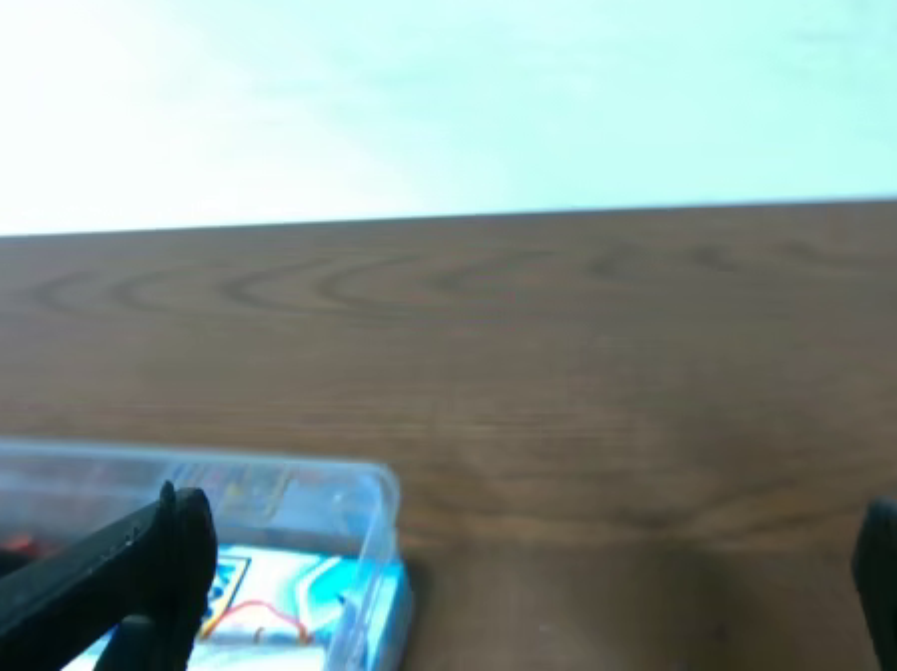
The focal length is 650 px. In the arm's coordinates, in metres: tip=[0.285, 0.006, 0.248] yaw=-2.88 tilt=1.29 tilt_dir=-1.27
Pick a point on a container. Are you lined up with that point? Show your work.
Container: at (302, 510)
Going straight down, the gripper lands: below the image
Offset right in the image: about -0.147 m
Offset up in the image: about 0.135 m
Image right, in the arm's axes = (cos(yaw), sin(yaw)) = (cos(-2.88), sin(-2.88)) = (-0.966, -0.259)
Image up, in the arm's axes = (-sin(yaw), cos(yaw)) = (0.259, -0.966)
Move = offset right * image right + offset up * image up = -0.147 * (-0.966, -0.259) + 0.135 * (0.259, -0.966) = (0.177, -0.092) m
New position = tip + move = (0.285, 0.006) + (0.177, -0.092) = (0.462, -0.086) m
Distance to move = sqrt(0.177^2 + (-0.092)^2) = 0.199 m
Lined up (within 0.02 m)? 0.199 >= 0.02, so no
